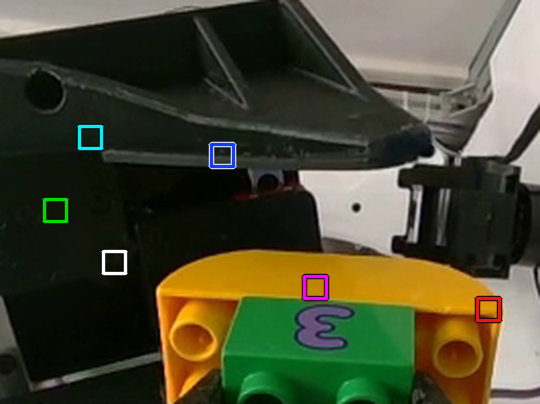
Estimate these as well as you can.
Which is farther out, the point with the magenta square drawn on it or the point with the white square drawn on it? the point with the white square drawn on it
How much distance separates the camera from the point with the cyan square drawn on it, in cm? 17.2 cm
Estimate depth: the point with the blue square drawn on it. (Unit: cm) 15.5 cm
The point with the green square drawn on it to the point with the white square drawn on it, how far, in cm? 2.0 cm
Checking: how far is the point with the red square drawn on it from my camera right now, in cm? 14.2 cm
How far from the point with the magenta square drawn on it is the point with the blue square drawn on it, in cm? 3.1 cm
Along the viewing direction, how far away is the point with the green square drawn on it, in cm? 20.4 cm
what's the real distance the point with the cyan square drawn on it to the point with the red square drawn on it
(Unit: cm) 8.8 cm
